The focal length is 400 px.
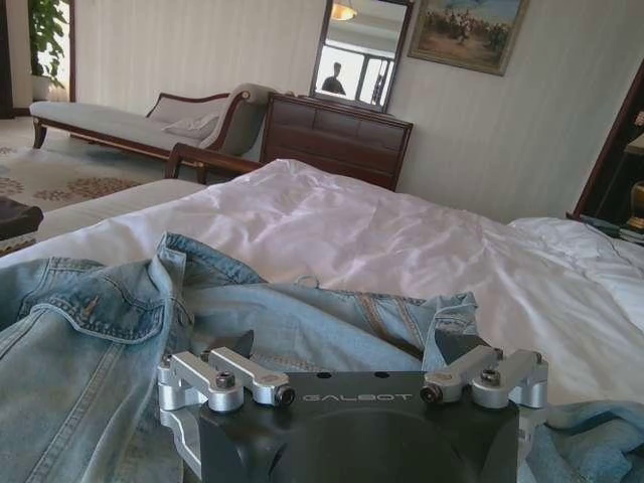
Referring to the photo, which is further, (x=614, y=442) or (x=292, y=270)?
(x=292, y=270)

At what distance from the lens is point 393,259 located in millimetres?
907

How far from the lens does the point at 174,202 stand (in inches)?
35.29

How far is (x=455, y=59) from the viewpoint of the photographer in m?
3.22

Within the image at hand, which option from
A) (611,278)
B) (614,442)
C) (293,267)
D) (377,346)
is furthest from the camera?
(611,278)

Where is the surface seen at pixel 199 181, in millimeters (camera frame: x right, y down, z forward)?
(-978, -508, 3110)

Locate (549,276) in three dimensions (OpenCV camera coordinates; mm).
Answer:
(611, 81, 1068)

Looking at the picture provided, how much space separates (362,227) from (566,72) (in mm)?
3053

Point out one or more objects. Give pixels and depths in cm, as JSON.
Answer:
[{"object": "denim", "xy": [112, 331], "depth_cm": 41.6}]

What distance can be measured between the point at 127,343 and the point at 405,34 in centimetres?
344.1

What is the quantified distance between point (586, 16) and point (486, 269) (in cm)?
310.3

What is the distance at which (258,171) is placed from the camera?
4.745 ft

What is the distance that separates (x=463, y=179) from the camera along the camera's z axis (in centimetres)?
350.6

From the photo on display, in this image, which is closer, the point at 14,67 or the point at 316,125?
the point at 316,125

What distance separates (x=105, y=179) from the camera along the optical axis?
2.96 m

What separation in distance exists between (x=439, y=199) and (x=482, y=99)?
903mm

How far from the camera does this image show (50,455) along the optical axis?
298mm

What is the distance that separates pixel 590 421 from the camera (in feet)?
1.44
